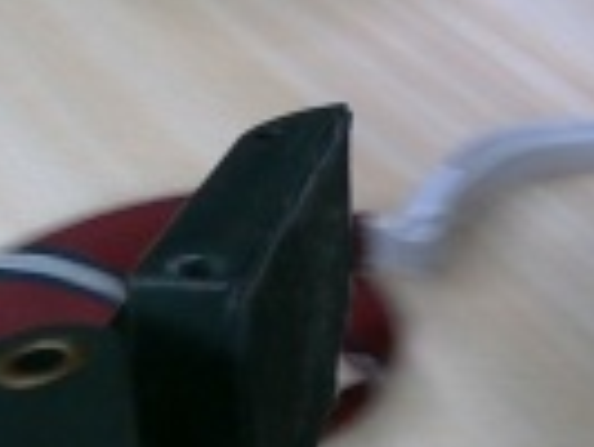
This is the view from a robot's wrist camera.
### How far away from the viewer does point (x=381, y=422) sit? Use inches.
approximately 6.8 inches

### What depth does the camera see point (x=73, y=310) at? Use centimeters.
approximately 17.7 centimeters

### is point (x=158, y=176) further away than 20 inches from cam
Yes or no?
no

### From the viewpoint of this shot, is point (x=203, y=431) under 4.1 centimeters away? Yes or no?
no

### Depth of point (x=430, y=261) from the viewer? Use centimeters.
approximately 17.8 centimeters

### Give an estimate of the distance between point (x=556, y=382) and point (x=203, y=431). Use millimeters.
approximately 105 millimeters

